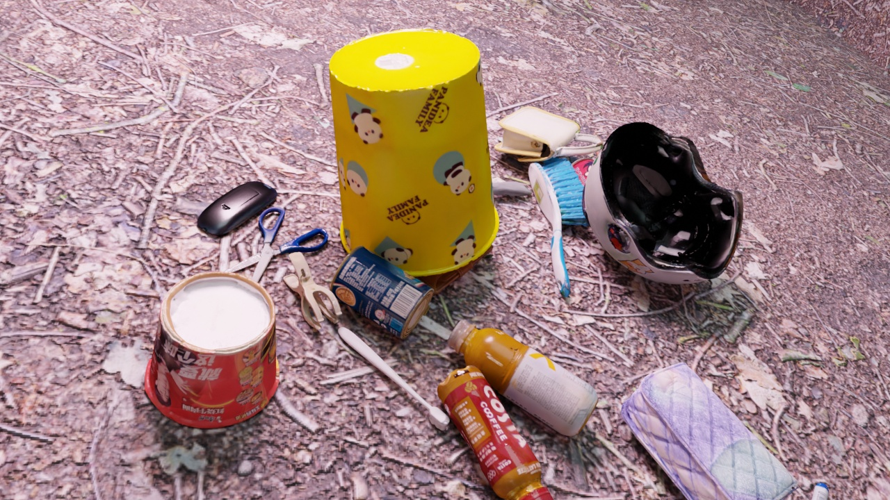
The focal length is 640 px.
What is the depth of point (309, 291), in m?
0.78
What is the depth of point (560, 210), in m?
1.03
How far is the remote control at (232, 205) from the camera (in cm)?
88.7
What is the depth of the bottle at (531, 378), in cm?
77.2
